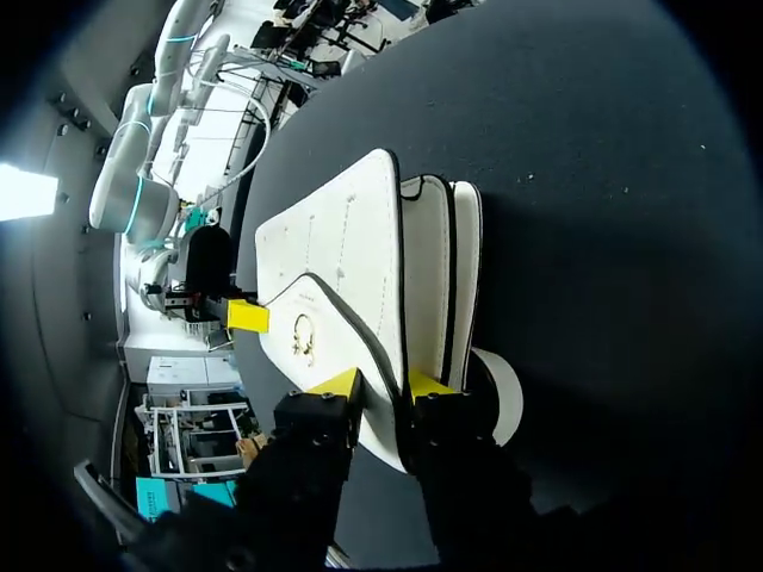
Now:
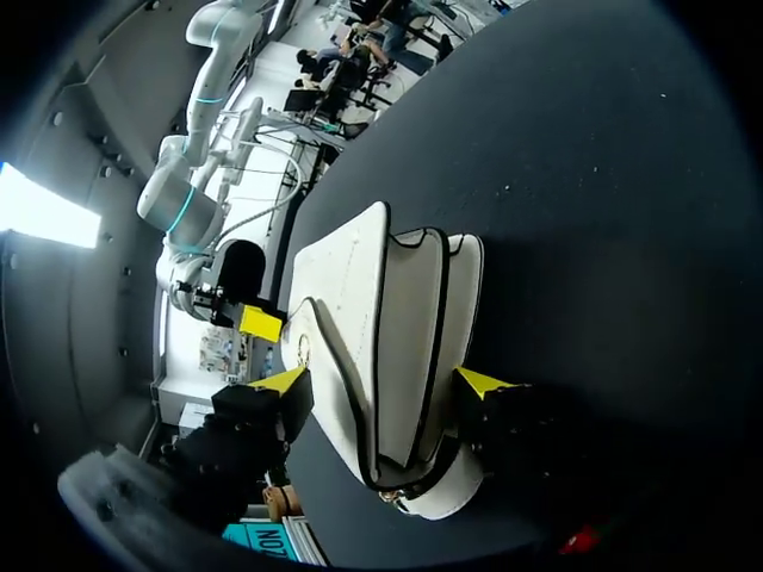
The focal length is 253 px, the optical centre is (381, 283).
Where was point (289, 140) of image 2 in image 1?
[252, 77]
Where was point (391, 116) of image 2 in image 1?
[380, 62]
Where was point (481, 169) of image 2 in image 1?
[491, 147]
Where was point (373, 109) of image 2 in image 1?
[346, 48]
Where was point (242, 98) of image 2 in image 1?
[208, 35]
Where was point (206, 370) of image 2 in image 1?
[167, 319]
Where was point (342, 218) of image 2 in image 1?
[314, 166]
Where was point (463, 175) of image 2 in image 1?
[469, 147]
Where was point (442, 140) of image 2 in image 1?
[446, 101]
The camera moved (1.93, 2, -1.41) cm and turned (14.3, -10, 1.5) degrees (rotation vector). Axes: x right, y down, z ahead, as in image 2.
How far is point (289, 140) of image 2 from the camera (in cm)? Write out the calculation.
In image 1: (252, 77)
Lens distortion: too large to triangulate
Depth ≈ 423.6 cm
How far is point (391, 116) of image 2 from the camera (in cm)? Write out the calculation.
In image 1: (380, 62)
Lens distortion: too large to triangulate
Depth ≈ 25.6 cm
